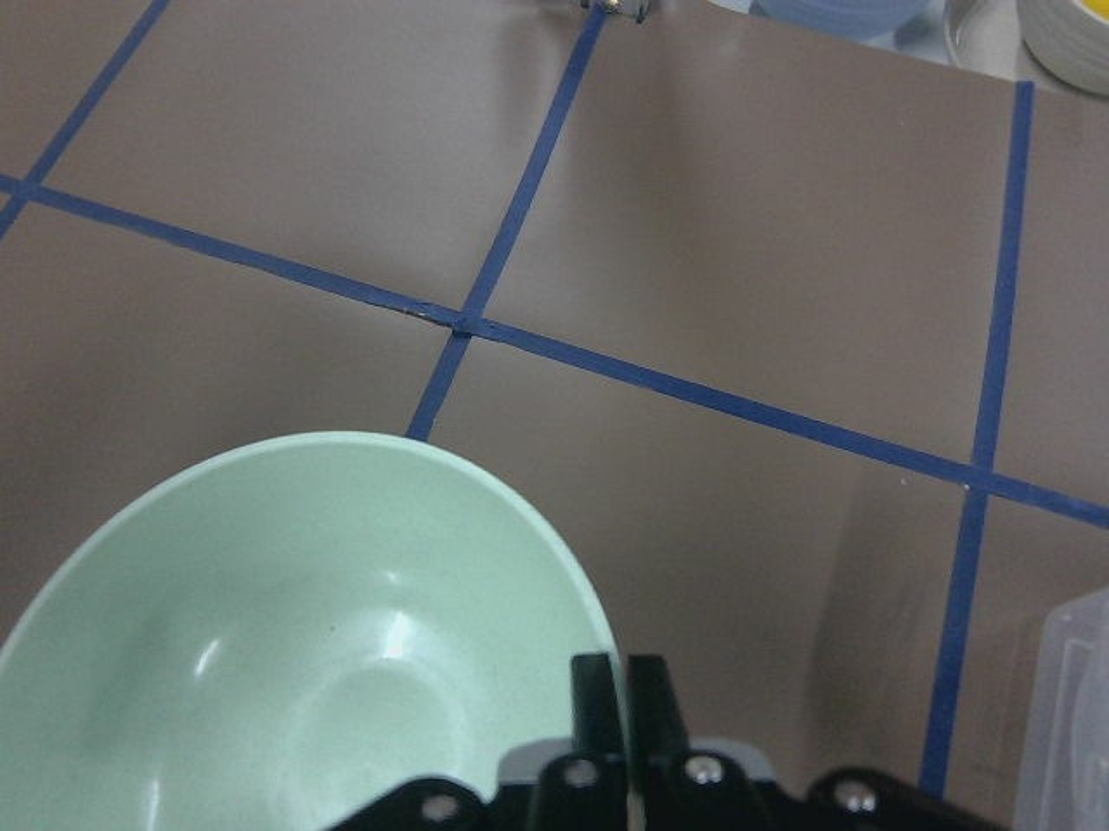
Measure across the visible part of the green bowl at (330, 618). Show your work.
True size ≈ 13.2 cm
Edges: (14, 631), (609, 631)
Size in pixels = 609 − 14 = 595 px
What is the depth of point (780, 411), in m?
0.368
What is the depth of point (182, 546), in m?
0.194
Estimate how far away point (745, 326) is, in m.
0.385
